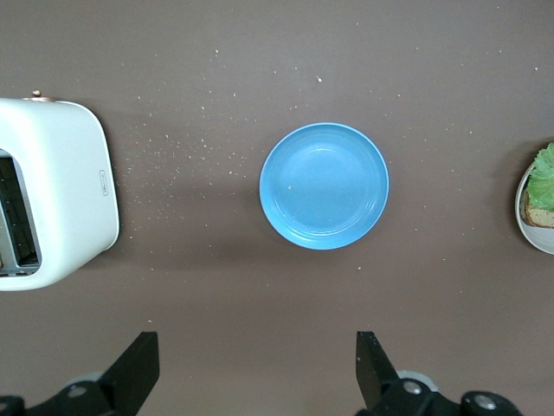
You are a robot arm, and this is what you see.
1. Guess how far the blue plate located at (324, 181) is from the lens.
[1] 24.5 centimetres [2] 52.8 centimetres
2
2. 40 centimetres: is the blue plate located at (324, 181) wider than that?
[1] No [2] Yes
1
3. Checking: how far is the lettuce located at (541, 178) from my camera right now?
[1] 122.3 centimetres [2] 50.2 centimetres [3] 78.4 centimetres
2
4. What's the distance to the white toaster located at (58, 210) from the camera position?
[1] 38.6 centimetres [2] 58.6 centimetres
1
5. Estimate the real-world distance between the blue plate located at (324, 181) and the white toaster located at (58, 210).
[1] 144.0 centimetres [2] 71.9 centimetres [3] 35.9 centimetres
3
